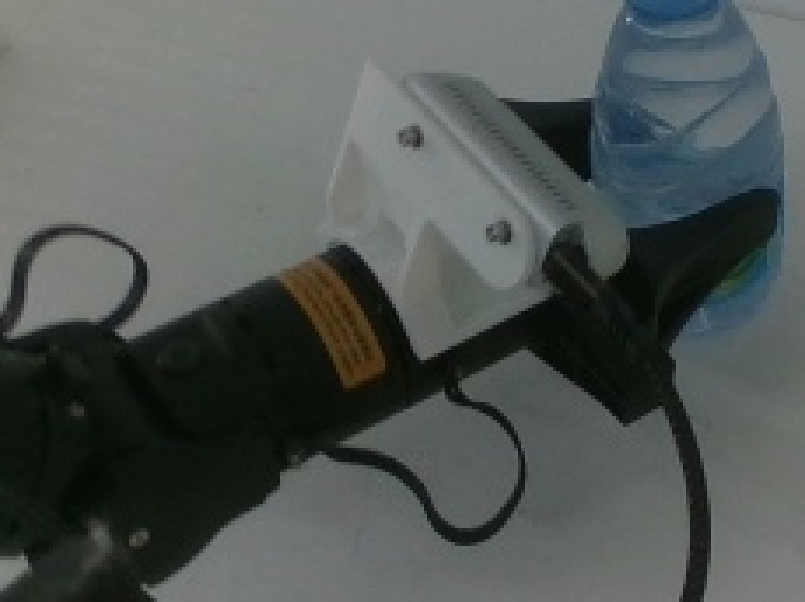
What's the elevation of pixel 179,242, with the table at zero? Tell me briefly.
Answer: It's 0.0 cm up.
